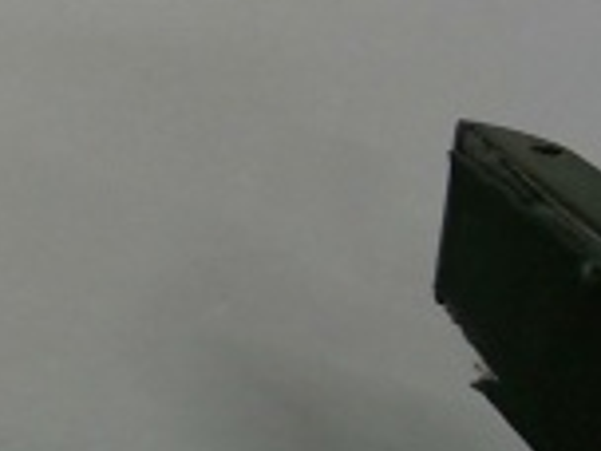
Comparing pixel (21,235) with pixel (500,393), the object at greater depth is pixel (21,235).
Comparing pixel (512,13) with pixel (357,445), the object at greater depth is pixel (512,13).
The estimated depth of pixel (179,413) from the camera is 13.6 centimeters.
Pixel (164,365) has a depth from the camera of 13.9 centimeters.
